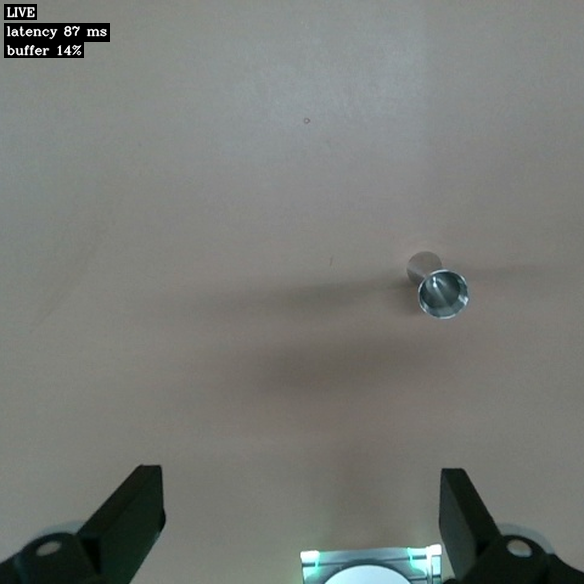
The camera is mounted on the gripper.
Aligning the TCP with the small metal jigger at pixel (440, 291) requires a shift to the right.
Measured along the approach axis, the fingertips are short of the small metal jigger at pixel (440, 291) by 0.308 m.
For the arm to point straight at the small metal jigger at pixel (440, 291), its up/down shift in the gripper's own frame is 0.041 m up.
